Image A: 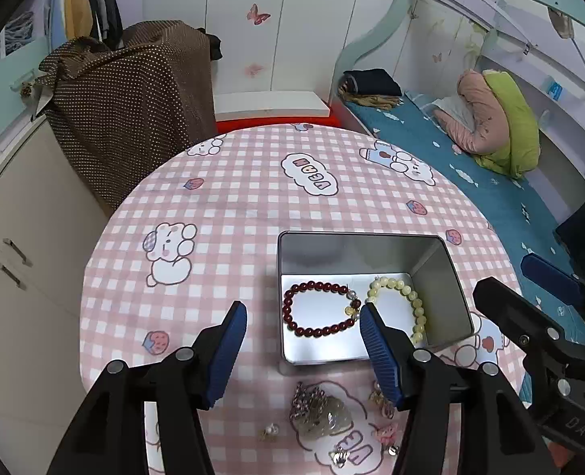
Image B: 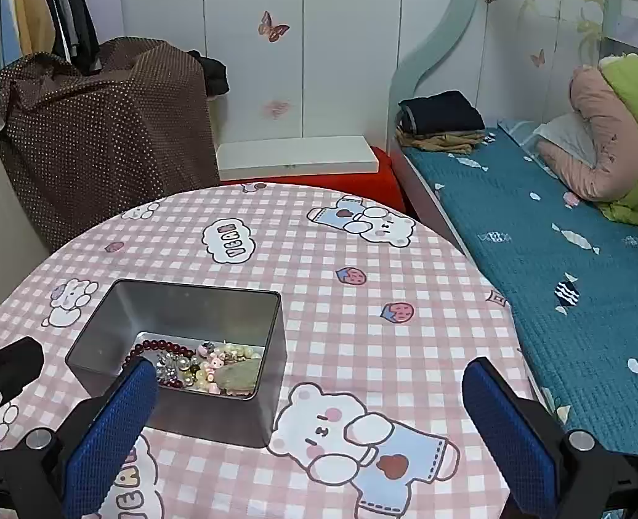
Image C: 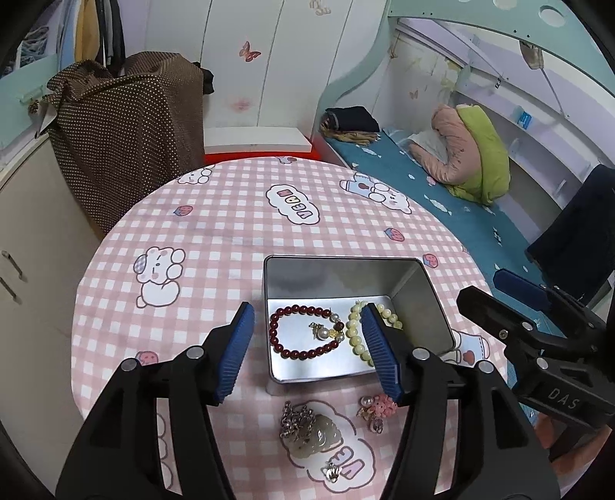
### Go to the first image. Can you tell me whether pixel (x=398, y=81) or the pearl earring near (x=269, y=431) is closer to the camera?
the pearl earring near (x=269, y=431)

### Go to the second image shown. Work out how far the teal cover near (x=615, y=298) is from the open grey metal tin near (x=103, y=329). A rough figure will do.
approx. 41 inches

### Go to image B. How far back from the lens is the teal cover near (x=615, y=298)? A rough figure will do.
approx. 29 inches

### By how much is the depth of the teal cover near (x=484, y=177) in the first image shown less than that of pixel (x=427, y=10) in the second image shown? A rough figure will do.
13 inches

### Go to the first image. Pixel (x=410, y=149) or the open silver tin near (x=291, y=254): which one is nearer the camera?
the open silver tin near (x=291, y=254)

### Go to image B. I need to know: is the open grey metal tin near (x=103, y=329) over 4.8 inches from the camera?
yes

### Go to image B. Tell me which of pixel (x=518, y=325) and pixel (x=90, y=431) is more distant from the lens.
pixel (x=518, y=325)

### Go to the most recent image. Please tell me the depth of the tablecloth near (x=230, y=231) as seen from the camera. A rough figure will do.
approx. 11 inches

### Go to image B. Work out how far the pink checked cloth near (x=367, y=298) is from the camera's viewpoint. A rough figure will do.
approx. 14 inches

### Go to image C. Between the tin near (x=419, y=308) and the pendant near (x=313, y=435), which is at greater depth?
the tin

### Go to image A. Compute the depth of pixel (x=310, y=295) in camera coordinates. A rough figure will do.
approx. 9 inches

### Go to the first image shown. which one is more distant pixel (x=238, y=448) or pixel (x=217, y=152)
pixel (x=217, y=152)

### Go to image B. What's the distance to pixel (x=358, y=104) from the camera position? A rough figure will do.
approx. 60 inches

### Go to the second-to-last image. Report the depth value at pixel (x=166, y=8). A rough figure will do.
approx. 47 inches

